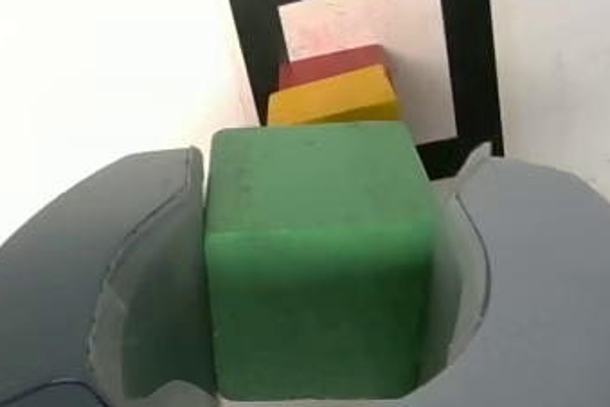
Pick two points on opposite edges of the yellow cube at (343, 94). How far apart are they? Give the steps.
Actual span ~ 4.1 cm
Edge pixels: (271, 98), (393, 92)
Span in the image = sqrt((393 - 271)**2 + (98 - 92)**2) = 122 px
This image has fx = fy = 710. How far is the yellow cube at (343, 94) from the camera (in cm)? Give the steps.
Distance from the camera = focal length * actual span / span in the image = 710 * 4.1 / 122 = 23.9 cm
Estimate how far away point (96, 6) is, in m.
0.28
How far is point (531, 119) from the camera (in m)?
0.29
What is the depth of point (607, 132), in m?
0.29
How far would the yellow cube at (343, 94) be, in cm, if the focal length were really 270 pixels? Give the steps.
Distance from the camera = focal length * actual span / span in the image = 270 * 4.1 / 122 = 9.1 cm
